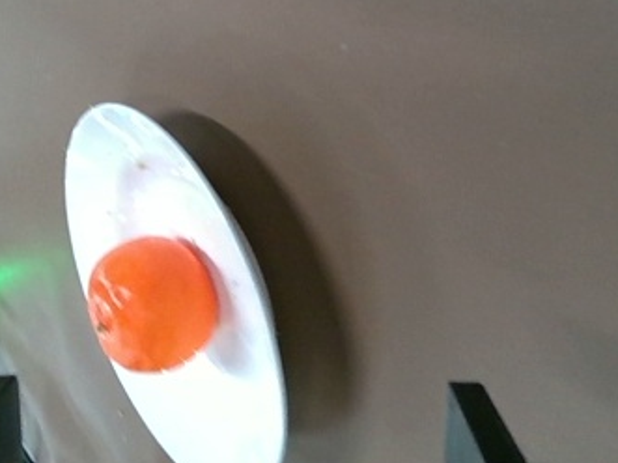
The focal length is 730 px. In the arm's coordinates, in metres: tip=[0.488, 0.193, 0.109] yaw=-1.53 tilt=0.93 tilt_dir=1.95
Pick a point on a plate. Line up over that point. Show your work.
Plate: pixel (226, 420)
Spot straight below the gripper: (532, 231)
Offset right in the picture ≈ -0.158 m
Offset up in the picture ≈ -0.183 m
Picture right, in the arm's axes = (cos(yaw), sin(yaw)) = (cos(-1.53), sin(-1.53)) = (0.041, -0.999)
Picture up, in the arm's axes = (-sin(yaw), cos(yaw)) = (0.999, 0.041)
Move = offset right × picture right + offset up × picture up = -0.158 × (0.041, -0.999) + (-0.183) × (0.999, 0.041) = (-0.189, 0.150) m
New position = tip + move = (0.488, 0.193) + (-0.189, 0.150) = (0.299, 0.343) m
Distance to move = √((-0.189)² + 0.150²) = 0.241 m
Lined up to begin with (within 0.02 m)? 0.241 ≥ 0.02, so no
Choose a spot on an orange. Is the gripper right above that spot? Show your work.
Orange: pixel (152, 303)
Spot straight below the gripper: (532, 231)
Offset right in the picture ≈ -0.181 m
Offset up in the picture ≈ -0.105 m
Picture right, in the arm's axes = (cos(yaw), sin(yaw)) = (cos(-1.53), sin(-1.53)) = (0.041, -0.999)
Picture up, in the arm's axes = (-sin(yaw), cos(yaw)) = (0.999, 0.041)
Move = offset right × picture right + offset up × picture up = -0.181 × (0.041, -0.999) + (-0.105) × (0.999, 0.041) = (-0.112, 0.177) m
New position = tip + move = (0.488, 0.193) + (-0.112, 0.177) = (0.376, 0.370) m
Distance to move = √((-0.112)² + 0.177²) = 0.209 m
Lined up (within 0.02 m)? 0.209 ≥ 0.02, so no
